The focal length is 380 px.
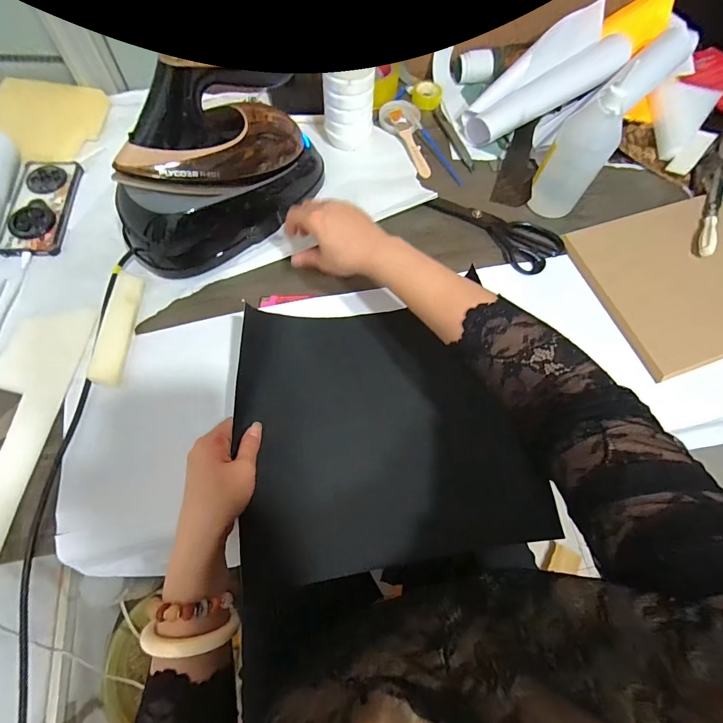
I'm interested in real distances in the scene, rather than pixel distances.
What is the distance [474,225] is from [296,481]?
44.3cm

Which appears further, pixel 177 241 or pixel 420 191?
pixel 420 191

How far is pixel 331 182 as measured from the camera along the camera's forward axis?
59.6cm

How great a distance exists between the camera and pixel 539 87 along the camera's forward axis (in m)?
0.619

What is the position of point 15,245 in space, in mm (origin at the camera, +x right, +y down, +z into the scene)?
(-469, -157, 511)

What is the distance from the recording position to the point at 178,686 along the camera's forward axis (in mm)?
298

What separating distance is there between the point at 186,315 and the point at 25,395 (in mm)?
188

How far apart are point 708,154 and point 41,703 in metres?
1.362

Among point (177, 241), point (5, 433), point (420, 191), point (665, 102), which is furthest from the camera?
point (665, 102)

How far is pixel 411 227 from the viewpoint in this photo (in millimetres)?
571

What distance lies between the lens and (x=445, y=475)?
1.393ft

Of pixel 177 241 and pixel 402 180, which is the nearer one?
pixel 177 241

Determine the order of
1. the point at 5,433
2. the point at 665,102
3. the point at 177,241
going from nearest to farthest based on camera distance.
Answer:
the point at 5,433
the point at 177,241
the point at 665,102

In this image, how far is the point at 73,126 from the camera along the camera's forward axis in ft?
1.981

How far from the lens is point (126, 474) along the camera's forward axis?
428mm

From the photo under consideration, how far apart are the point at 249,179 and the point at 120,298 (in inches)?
8.85

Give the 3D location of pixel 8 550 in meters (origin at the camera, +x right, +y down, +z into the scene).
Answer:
(-0.352, 0.189, 0.376)

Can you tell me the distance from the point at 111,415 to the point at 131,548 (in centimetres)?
15.2

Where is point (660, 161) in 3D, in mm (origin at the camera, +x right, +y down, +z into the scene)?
(505, -337, 636)

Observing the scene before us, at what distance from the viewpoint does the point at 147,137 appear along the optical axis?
0.414 metres

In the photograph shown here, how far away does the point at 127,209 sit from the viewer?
467 millimetres

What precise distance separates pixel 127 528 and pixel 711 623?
19.55 inches
